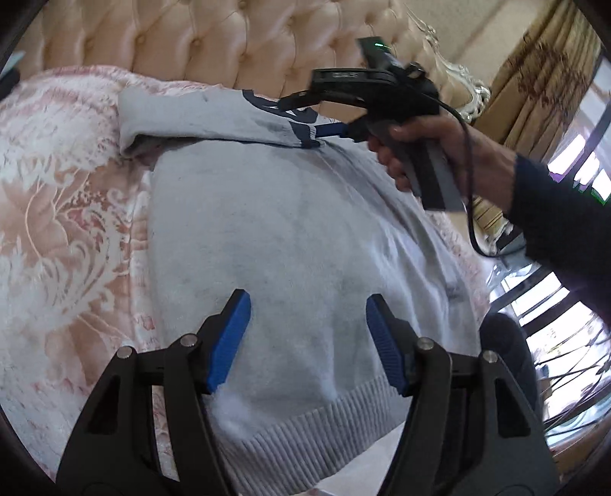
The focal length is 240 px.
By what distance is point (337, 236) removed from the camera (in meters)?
0.170

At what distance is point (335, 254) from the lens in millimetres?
160

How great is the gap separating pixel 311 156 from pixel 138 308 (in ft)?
0.690

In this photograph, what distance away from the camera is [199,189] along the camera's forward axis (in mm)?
153

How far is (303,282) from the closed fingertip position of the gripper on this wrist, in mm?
12

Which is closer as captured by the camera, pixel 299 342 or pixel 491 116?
pixel 299 342

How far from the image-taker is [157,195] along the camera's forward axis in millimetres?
141

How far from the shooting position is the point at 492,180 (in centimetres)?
16.1

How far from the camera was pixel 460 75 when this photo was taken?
79.5 cm

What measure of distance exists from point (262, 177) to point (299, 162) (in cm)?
5.3

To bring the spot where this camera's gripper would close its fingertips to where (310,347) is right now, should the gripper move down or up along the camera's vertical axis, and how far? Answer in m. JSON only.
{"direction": "down", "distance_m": 0.021}

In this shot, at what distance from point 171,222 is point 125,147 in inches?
4.03

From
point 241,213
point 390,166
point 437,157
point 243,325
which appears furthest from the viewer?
point 390,166

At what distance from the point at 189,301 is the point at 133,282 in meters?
0.043

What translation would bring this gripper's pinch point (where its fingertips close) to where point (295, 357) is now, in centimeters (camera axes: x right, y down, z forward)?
(-0.6, 2.4, -2.4)

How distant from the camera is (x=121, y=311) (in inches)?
3.81

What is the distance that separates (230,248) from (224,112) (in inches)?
7.45

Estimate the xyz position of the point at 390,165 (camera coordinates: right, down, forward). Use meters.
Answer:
(0.084, -0.076, 0.222)

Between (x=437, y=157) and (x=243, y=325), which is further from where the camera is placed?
(x=437, y=157)

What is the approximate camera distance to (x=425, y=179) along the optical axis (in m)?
0.181

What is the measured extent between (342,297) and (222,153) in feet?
0.502

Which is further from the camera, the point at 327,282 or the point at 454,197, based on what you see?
the point at 454,197

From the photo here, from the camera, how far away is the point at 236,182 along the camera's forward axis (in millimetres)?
167

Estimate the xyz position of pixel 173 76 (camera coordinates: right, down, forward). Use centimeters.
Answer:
(-28.5, -34.6, 34.8)

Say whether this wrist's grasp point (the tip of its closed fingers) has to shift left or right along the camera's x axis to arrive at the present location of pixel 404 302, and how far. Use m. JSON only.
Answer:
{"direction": "right", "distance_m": 0.072}

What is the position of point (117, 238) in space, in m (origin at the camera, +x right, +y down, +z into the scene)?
(-0.128, -0.001, 0.120)

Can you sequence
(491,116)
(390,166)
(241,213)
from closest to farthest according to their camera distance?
1. (241,213)
2. (390,166)
3. (491,116)
